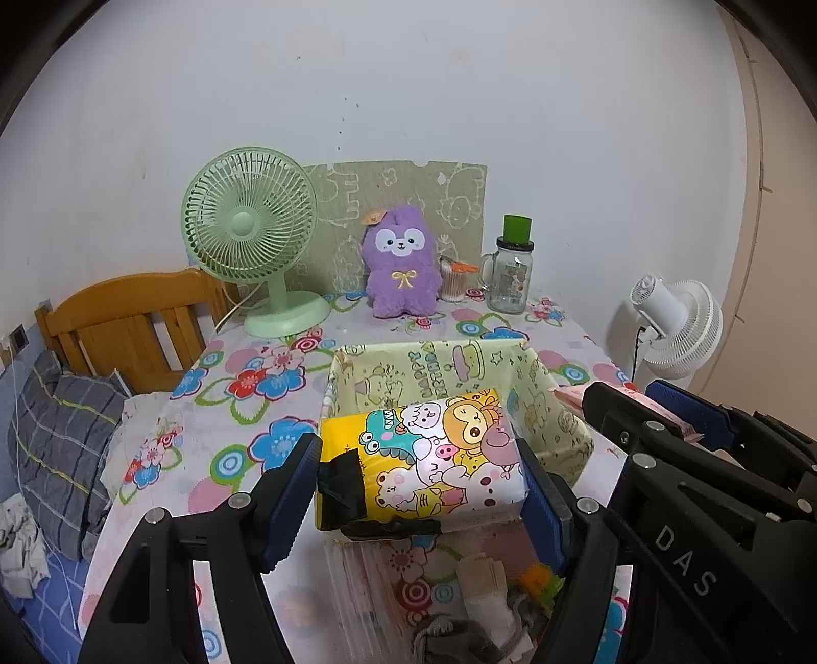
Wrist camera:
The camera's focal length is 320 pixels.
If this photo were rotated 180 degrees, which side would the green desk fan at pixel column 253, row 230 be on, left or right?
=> right
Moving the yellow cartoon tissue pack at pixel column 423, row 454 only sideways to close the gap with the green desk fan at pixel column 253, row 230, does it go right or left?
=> left
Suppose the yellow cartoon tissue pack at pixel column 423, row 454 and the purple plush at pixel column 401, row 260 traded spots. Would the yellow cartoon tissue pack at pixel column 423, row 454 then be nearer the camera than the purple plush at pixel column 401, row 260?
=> no
